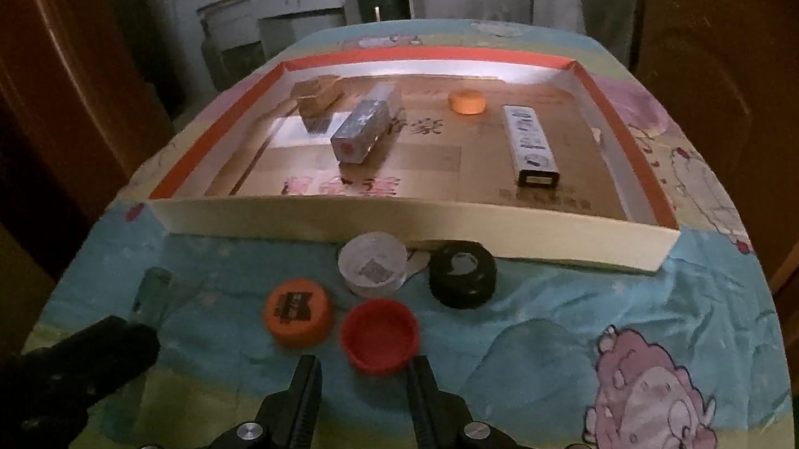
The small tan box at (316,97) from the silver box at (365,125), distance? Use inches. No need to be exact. around 3 in
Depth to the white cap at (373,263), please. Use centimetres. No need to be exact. around 15 cm
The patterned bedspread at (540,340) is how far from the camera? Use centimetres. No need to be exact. around 13 cm
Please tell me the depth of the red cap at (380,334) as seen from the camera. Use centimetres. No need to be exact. around 14 cm
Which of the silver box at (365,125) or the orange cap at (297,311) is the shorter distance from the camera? the orange cap
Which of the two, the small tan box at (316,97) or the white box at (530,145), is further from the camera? the small tan box
